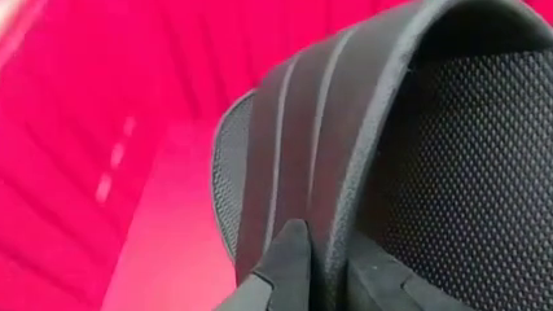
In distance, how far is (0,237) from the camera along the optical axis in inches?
9.10

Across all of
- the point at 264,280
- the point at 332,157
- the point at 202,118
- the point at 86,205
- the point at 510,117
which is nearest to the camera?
the point at 264,280

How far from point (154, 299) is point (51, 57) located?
0.198m

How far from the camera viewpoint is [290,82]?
130 mm

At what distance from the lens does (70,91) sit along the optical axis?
11.18 inches

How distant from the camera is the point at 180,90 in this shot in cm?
39.1

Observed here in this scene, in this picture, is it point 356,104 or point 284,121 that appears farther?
point 284,121

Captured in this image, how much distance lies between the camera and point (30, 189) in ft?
0.832

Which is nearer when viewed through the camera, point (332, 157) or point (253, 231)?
point (332, 157)

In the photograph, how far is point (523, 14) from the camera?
0.121m

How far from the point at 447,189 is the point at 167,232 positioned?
282 millimetres

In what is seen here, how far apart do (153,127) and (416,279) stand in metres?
0.361

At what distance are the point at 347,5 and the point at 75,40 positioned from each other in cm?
18.9

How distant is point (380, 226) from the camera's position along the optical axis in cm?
15.1

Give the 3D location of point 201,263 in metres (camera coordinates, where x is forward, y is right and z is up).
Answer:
(0.350, -0.064, -0.091)

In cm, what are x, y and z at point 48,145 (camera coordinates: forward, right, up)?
(26.7, -14.7, 0.6)

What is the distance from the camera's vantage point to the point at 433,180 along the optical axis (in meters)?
0.143

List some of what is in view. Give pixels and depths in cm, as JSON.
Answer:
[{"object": "held slide", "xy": [481, 152], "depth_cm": 13.6}, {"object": "red bin wall", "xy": [29, 152], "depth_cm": 25.1}]
